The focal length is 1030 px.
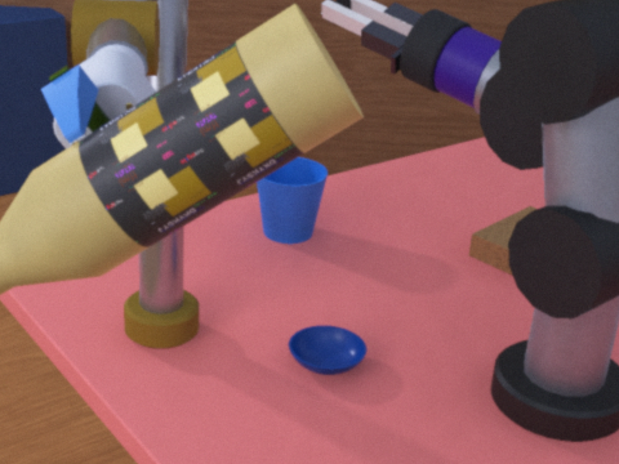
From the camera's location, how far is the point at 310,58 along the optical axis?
0.56 m

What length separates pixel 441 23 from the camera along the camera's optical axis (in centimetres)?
104.3

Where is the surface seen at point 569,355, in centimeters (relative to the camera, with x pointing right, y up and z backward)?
(24.2, -11.5, -95.9)

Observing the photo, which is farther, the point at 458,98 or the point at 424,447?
the point at 458,98

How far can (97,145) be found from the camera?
588 millimetres

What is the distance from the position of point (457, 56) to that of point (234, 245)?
401 millimetres

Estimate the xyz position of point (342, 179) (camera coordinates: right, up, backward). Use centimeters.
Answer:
(4.7, 7.5, -148.1)

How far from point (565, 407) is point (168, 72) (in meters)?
0.49

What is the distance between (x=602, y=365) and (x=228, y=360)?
37.0 centimetres

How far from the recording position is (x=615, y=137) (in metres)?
0.89

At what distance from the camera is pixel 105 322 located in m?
1.11

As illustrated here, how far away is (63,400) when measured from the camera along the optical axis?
7.830 ft

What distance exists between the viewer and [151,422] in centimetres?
95.8

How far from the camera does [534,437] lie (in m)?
0.97

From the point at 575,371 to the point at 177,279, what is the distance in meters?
0.40

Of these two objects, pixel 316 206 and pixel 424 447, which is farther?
pixel 316 206
